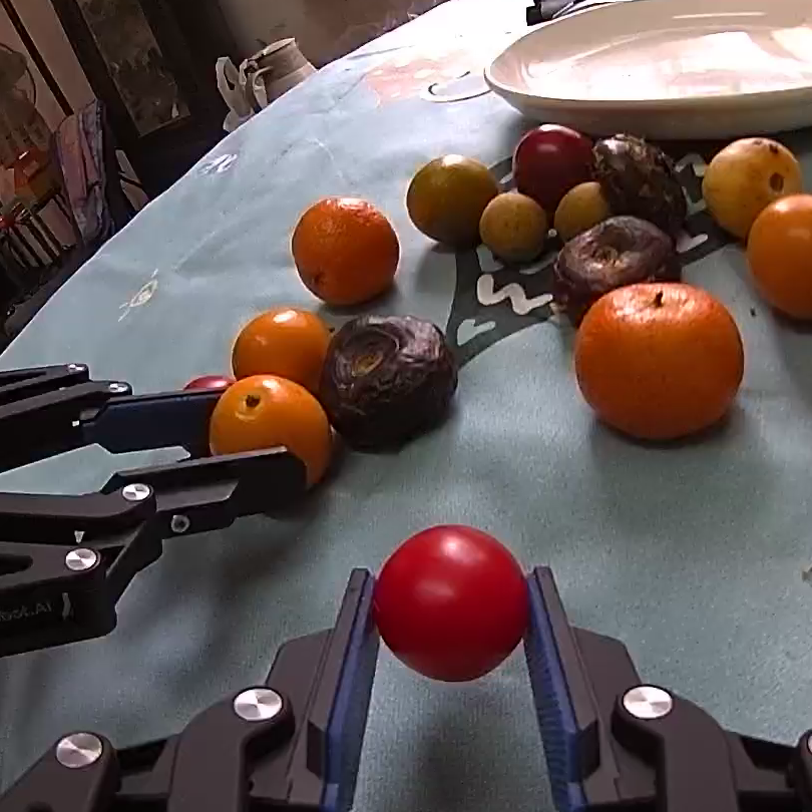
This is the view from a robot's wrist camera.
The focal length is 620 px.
Hauling the tangerine at column 655, row 350 over to the red tomato at column 449, row 593, which side of the tangerine at column 655, row 350 is the trailing side, left or right?
A: right
B: left
A
If one sentence says the tangerine at column 655, row 350 is not left of centre and another says the tangerine at column 655, row 350 is not right of centre, which sentence is correct, the first or the second?
A: the second
B: the first
B
